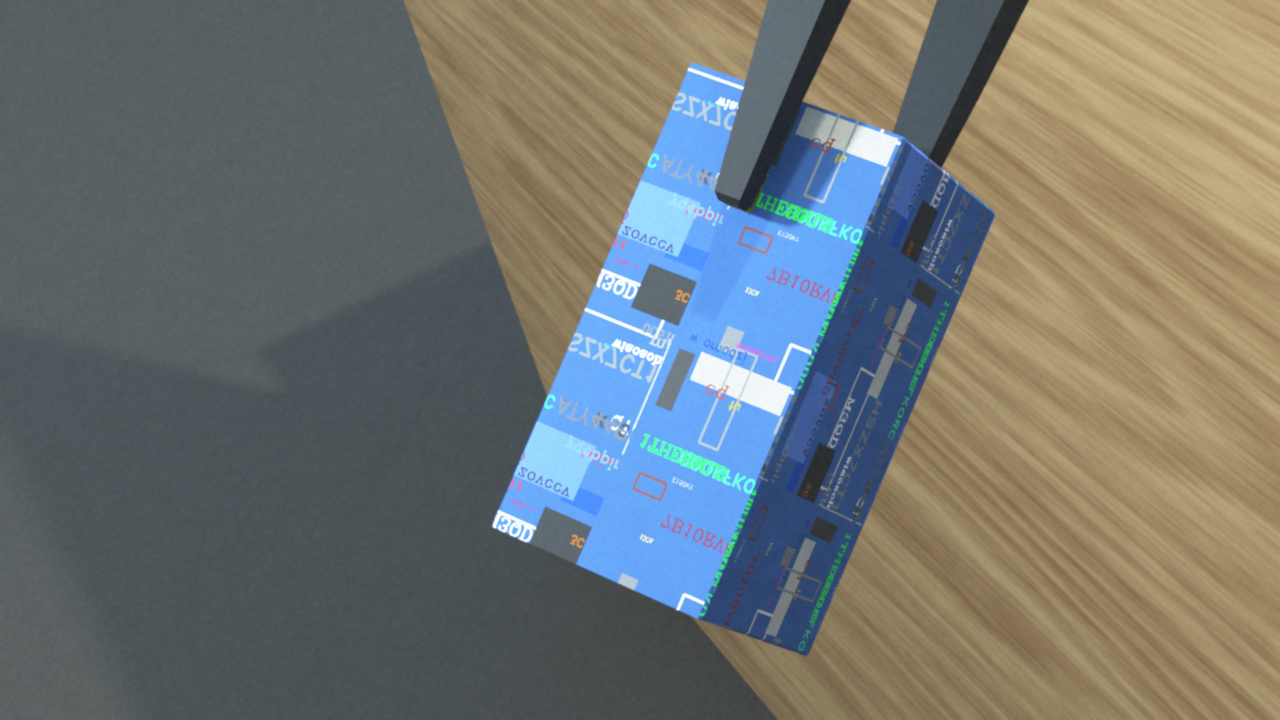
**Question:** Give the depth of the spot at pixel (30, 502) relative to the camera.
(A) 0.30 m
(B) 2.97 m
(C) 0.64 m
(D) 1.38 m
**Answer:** B

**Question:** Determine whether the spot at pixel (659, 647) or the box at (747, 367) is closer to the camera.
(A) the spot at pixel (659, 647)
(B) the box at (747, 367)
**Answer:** B

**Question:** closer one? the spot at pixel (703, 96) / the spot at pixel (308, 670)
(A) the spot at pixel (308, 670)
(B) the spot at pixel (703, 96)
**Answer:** B

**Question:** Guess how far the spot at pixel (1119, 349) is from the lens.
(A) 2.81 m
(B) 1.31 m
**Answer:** B

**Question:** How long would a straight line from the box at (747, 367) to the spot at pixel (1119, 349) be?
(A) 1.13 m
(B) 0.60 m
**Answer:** B

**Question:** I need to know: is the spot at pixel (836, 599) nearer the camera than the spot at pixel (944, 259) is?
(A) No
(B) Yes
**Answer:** A

